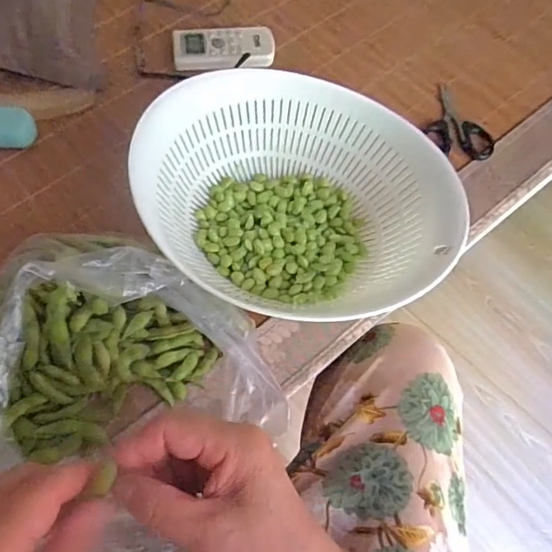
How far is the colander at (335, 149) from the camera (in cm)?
45.4
